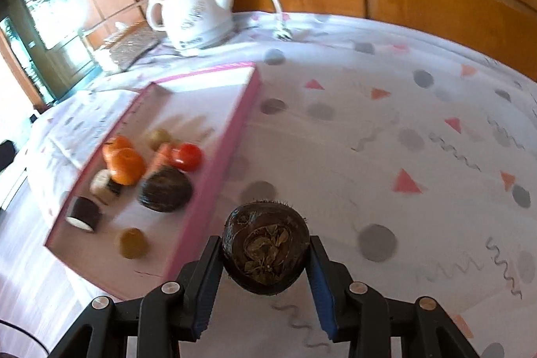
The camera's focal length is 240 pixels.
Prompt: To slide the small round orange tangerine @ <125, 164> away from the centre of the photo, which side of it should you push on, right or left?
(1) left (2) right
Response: 2

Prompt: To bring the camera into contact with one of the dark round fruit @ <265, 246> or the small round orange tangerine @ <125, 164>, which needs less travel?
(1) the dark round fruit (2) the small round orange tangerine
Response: 1

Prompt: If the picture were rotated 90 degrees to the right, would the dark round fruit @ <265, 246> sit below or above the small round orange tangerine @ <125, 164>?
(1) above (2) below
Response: 2

